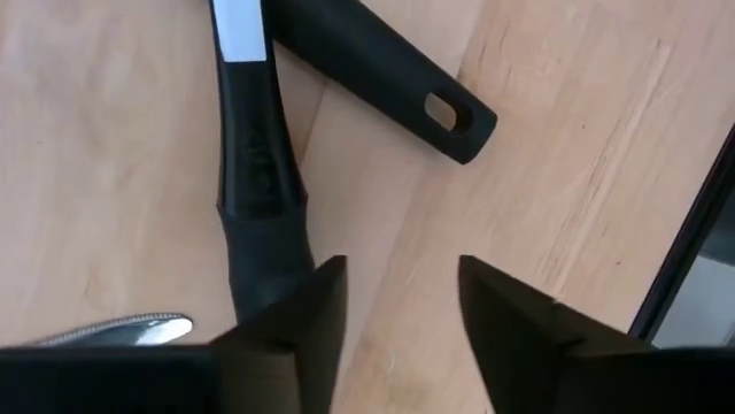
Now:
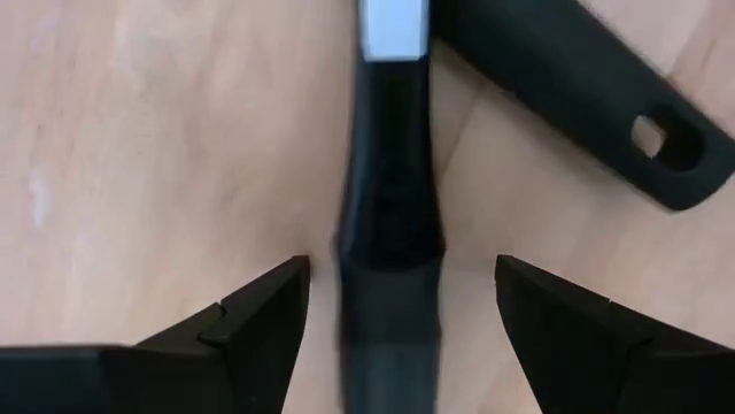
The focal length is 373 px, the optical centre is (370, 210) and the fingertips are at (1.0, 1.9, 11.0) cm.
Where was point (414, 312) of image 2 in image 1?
[283, 250]
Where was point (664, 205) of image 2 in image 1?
[454, 160]
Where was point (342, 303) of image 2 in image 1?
[229, 252]
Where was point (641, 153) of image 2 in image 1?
[434, 121]
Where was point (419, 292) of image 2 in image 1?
[284, 235]
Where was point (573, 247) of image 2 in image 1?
[407, 198]
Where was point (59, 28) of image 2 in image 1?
out of view
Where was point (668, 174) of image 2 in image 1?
[453, 135]
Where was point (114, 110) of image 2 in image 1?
[12, 108]
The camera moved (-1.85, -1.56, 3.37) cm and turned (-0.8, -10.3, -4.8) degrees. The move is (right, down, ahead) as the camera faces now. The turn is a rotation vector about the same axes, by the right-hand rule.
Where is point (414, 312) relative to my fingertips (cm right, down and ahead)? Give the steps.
Match in image 1: (283, 250)
Lens distortion: small
With the camera's turn undone = (283, 250) rotated by (0.8, 10.3, 4.8) degrees = (349, 239)
Shift in y = 239 - 312 = -73 px
Pixels from centre = 239 - 210 = 29 px
Depth = (focal length · move down - pixels from centre · move ahead) / shift = (373 · (-1.56) - 29 · 3.37) / (-73) = (-581.88 - 97.73) / (-73) = -679.61 / (-73) = 9.3 cm
Right of the camera = (x - centre x) · depth / focal length = (414 - 370) · 9.3 / 373 = 1.1 cm
Down from the camera = (y - centre y) · depth / focal length = (312 - 210) · 9.3 / 373 = 2.5 cm
From the fingertips = (right, down, depth) - fingertips = (1.1, 2.5, 9.3) - (1.0, 1.9, 11.0) = (0.1, 0.6, -1.7) cm
Between the fingers? yes
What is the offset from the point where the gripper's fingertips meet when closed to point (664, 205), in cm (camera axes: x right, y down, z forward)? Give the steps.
Match in image 1: (454, 160)
Lens distortion: small
With the camera's turn undone = (454, 160) rotated by (0.8, 10.3, 4.8) degrees = (533, 162)
Shift in x = 533 - 664 = -131 px
Pixels from centre = 533 - 370 = 163 px
Depth = (focal length · move right - pixels from centre · move ahead) / shift = (373 · (-1.85) - 163 · 3.37) / (-131) = (-690.05 - 549.31) / (-131) = -1239.36 / (-131) = 9.5 cm
Right of the camera = (x - centre x) · depth / focal length = (664 - 370) · 9.5 / 373 = 7.5 cm
Down from the camera = (y - centre y) · depth / focal length = (205 - 210) · 9.5 / 373 = -0.1 cm
From the fingertips = (right, down, depth) - fingertips = (7.5, -0.1, 9.5) - (1.0, 1.9, 11.0) = (6.5, -2.0, -1.5) cm
Between the fingers? no
